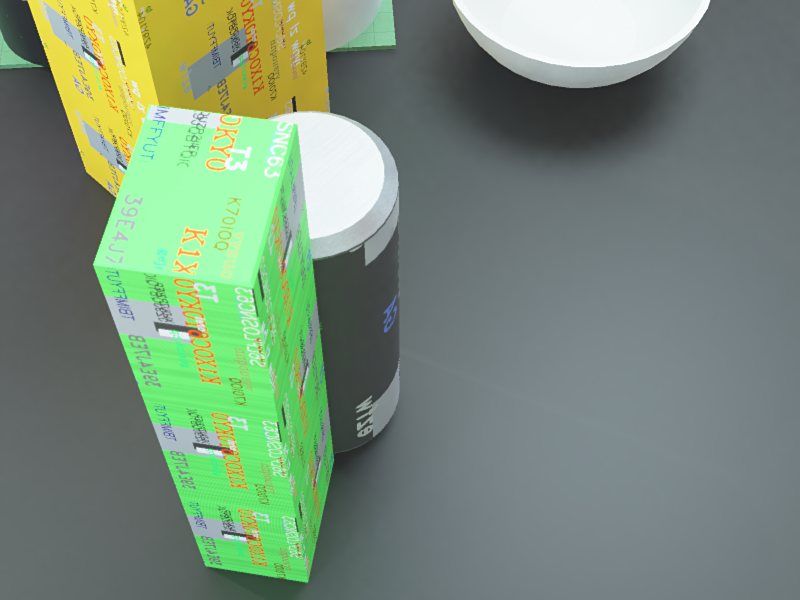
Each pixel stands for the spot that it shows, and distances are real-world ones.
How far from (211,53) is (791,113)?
10.27 inches

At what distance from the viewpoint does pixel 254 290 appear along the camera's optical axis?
0.915 ft

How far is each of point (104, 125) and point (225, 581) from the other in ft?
0.567

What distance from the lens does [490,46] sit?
0.521m

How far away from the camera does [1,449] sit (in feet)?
1.525

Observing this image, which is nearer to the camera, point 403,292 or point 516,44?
point 403,292

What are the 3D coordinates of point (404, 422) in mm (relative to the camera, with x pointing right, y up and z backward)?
(2, -45, -470)

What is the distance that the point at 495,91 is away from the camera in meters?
0.554

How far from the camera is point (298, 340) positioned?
0.347 metres

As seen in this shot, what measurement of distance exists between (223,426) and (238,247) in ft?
0.247

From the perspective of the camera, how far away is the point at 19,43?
552 millimetres

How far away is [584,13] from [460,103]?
7.5cm

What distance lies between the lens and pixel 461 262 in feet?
1.665

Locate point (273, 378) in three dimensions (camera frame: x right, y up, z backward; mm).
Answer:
(-31, -19, -317)

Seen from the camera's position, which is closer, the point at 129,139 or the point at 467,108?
the point at 129,139

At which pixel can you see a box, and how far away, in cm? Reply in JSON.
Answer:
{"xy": [225, 331], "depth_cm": 29.6}

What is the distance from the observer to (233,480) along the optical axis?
0.371 m

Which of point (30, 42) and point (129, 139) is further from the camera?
point (30, 42)
